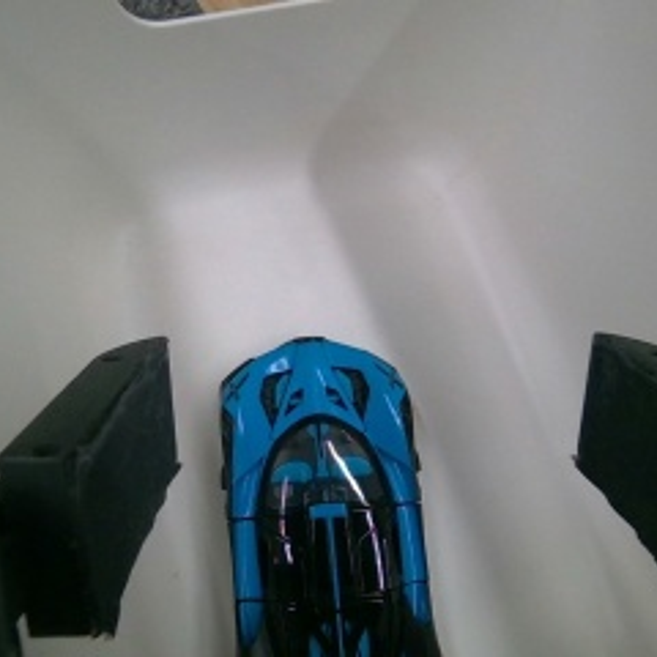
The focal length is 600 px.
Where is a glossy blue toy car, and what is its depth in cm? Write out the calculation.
Pixel: (318, 474)
Endpoints: (228, 510), (416, 492)
Size in pixels = sqrt((416 - 228)^2 + (510 - 492)^2) = 189 px
True size ≈ 6.2 cm
Depth = focal length * true size / size in pixels = 600 * 6.2 / 189 = 19.7 cm
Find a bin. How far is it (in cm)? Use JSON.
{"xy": [450, 184], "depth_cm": 26.9}
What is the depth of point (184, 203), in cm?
25.6
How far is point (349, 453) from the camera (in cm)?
19.8
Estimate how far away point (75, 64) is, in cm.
19.4
